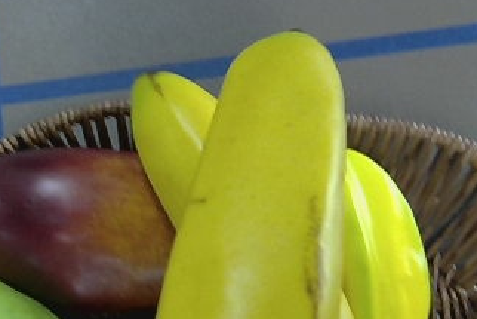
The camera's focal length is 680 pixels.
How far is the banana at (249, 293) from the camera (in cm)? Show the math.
True size ≈ 3.6 cm
Endpoints: (163, 284), (339, 303)
Size in pixels = √((339 − 163)² + (303 − 284)²) = 177 px
Depth = focal length × true size ÷ size in pixels = 680 × 3.6 ÷ 177 = 13.8 cm
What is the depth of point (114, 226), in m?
0.253
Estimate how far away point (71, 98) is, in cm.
35.3
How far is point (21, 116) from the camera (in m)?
0.351
